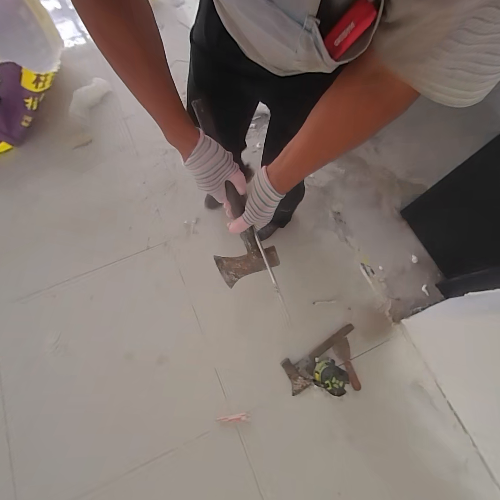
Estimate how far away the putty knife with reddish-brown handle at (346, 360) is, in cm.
103.0
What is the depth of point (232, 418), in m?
0.952
